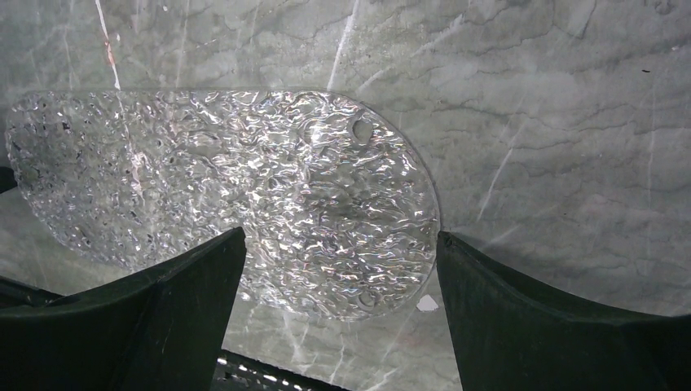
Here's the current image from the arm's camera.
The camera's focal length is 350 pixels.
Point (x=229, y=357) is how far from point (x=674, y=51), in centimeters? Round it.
27
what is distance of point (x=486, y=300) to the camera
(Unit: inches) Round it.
4
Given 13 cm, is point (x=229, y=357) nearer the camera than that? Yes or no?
No
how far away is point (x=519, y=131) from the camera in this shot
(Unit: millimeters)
127
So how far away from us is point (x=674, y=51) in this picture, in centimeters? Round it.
10
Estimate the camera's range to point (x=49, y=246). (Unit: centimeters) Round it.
27
